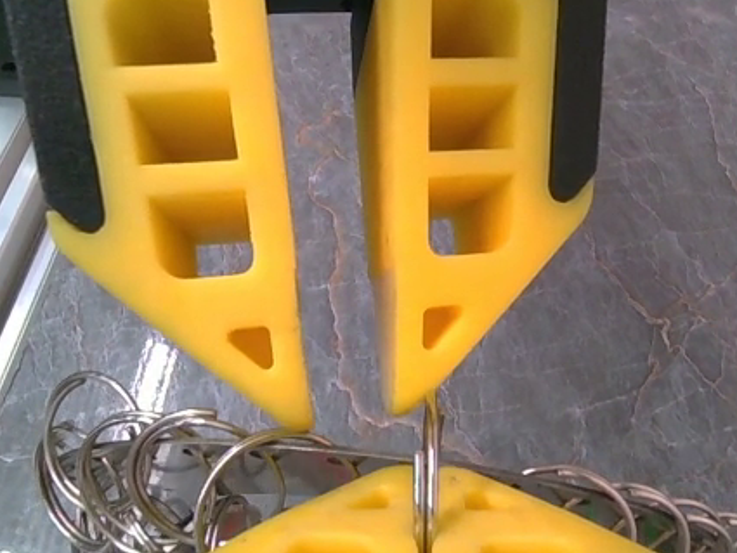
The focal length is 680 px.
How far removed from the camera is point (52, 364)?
0.258m

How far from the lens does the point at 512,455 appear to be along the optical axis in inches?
9.19

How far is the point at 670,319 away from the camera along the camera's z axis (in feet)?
0.850

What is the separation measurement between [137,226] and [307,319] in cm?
18.7

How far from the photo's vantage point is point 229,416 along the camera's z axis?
0.243 metres

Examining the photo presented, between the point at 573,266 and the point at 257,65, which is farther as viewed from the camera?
the point at 573,266

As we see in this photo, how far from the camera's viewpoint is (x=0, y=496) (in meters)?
0.233

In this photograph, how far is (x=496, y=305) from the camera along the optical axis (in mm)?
86

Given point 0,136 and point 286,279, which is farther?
point 0,136

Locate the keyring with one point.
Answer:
(427, 446)

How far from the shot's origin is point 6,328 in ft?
0.878

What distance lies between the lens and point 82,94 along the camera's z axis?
75 mm

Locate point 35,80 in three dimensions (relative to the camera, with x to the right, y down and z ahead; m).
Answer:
(-0.035, -0.021, 0.074)

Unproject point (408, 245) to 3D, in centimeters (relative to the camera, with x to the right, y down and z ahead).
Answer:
(0.5, -0.4, 8.2)

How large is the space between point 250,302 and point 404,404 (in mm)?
24

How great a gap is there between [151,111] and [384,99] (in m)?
0.027

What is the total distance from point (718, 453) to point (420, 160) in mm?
205

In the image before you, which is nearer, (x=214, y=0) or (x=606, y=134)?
(x=214, y=0)
